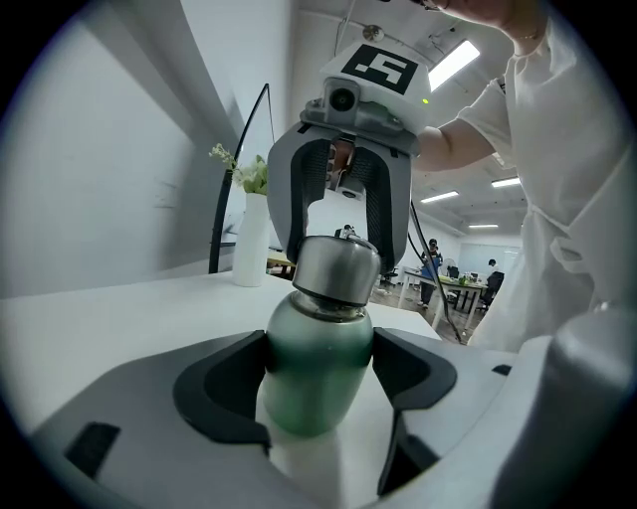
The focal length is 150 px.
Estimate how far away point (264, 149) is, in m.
0.94
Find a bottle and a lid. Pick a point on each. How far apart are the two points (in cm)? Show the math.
Bottle: at (319, 329), depth ≈ 8.3 cm
Lid: at (336, 269), depth ≈ 8.3 cm
Offset in the image plane ≈ 3.7 cm
Depth offset = 8.3 - 8.3 = 0.0 cm
Distance = sqrt(offset in the image plane^2 + depth offset^2) = sqrt(3.7^2 + 0.0^2) = 3.7 cm
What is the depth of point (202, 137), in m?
0.59
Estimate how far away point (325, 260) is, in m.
0.08
